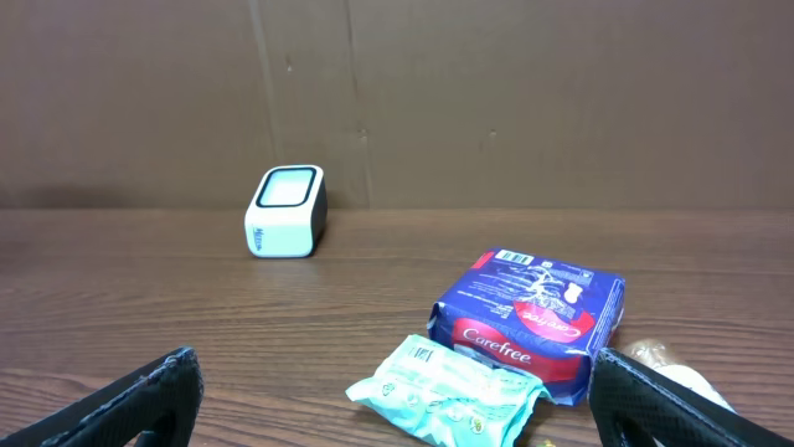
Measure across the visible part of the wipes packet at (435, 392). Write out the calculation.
Actual span: about 10.8 cm
Edges: (375, 372), (524, 424)
Span in the image = sqrt((524 - 375)^2 + (424 - 372)^2) = 158 px
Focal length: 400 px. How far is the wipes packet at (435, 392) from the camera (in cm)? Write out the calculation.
Depth = focal length * actual span / span in the image = 400 * 10.8 / 158 = 27.3 cm
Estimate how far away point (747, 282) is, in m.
0.41
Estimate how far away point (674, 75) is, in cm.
49.7
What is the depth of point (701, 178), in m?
0.54
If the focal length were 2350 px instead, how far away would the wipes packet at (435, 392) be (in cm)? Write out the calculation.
Depth = focal length * actual span / span in the image = 2350 * 10.8 / 158 = 160.6 cm
